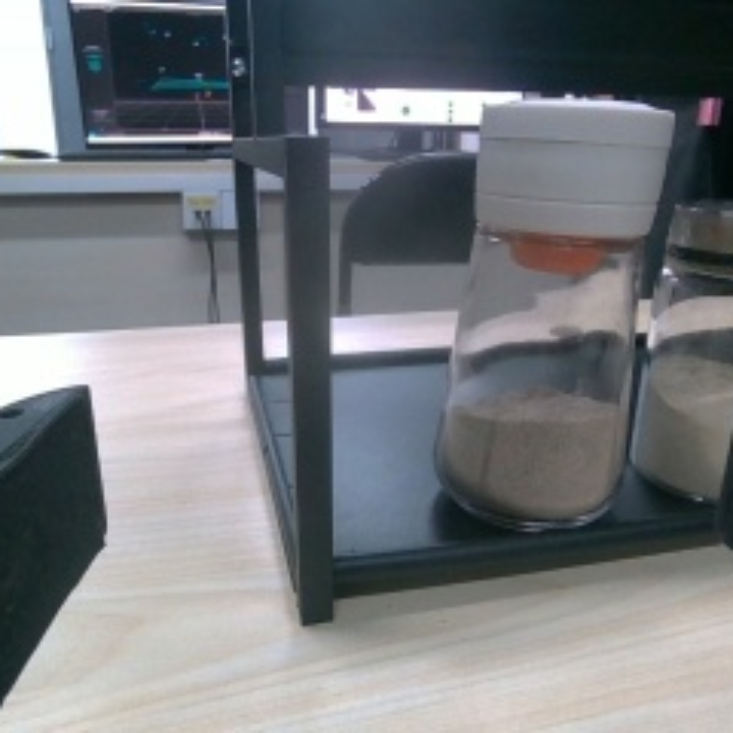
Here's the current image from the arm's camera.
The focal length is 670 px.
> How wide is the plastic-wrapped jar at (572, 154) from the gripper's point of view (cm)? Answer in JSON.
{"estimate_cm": 5.9}
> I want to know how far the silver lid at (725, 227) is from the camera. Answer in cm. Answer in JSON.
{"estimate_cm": 25.2}
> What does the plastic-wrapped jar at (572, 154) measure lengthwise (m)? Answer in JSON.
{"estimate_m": 0.147}
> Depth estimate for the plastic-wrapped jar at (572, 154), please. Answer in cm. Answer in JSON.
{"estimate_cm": 19.3}
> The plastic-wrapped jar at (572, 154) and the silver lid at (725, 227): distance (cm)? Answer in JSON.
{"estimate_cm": 9.9}
